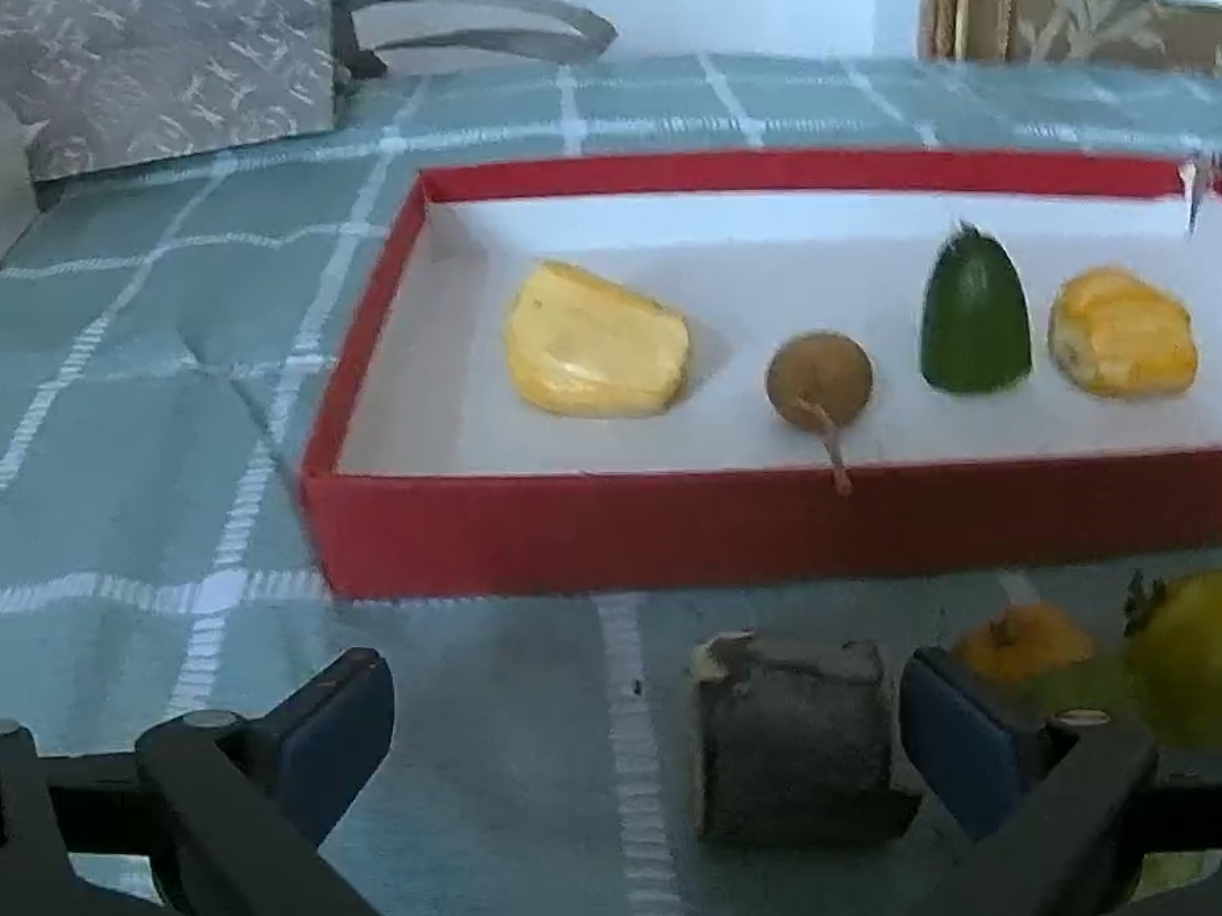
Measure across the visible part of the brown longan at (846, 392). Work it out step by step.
Physical size: about 2.4 cm
Edge pixels: (800, 430), (873, 372)
Size in pixels = sqrt((873 - 800)^2 + (430 - 372)^2) = 93 px
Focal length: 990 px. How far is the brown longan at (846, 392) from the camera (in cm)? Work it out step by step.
Depth = focal length * physical size / size in pixels = 990 * 2.4 / 93 = 25.5 cm
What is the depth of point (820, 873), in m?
0.152
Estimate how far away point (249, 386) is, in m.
0.283
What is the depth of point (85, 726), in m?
0.173
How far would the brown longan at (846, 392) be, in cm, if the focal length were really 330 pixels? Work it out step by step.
Depth = focal length * physical size / size in pixels = 330 * 2.4 / 93 = 8.5 cm
